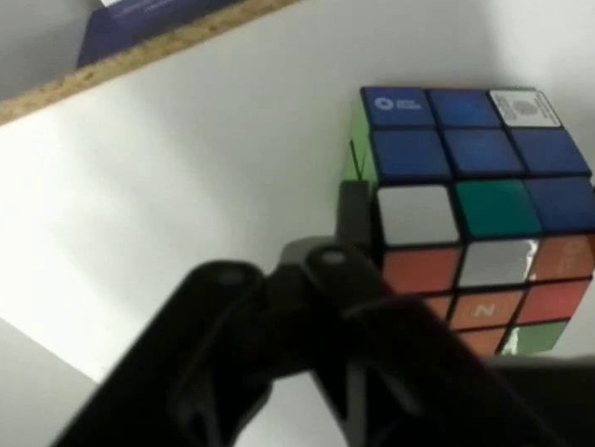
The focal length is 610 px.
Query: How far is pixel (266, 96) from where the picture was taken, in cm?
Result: 17.9cm
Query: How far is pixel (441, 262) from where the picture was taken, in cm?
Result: 14.3cm
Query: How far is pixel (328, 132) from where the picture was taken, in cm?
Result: 18.9cm
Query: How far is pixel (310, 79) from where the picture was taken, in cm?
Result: 17.6cm
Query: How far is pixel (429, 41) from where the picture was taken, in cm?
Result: 16.9cm
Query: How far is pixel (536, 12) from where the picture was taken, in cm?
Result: 16.5cm
